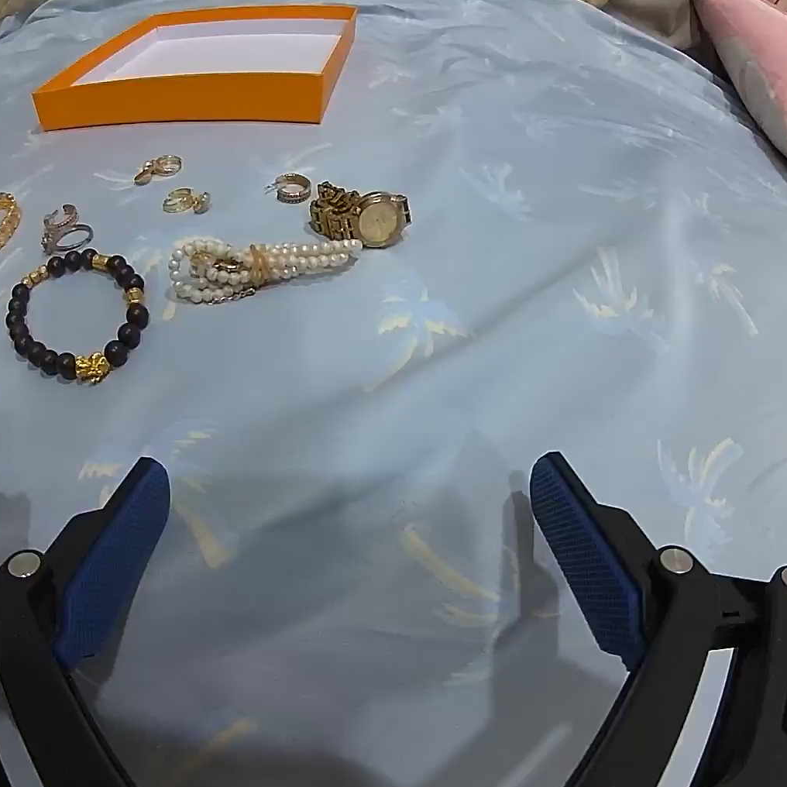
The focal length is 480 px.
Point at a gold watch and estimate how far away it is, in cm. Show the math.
Position in the image: (376, 217)
Endpoints: (310, 208), (407, 225)
Apparent size = √((407 - 310)² + (225 - 208)²) = 98 px
Physical size ≈ 4.0 cm
Depth = focal length · physical size / apparent size = 480 · 4.0 / 98 = 19.6 cm
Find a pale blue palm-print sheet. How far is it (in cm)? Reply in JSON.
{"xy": [355, 633], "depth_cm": 9.9}
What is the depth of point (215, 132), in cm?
25.5
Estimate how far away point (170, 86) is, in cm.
24.7
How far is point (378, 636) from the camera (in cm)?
9.9
